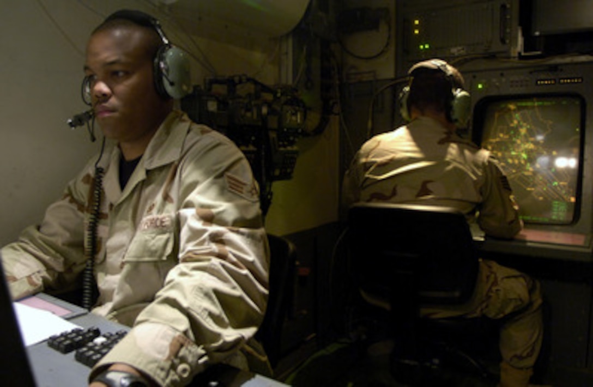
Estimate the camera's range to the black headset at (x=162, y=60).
About 1.33 meters
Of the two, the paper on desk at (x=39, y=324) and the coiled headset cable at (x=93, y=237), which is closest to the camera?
The paper on desk
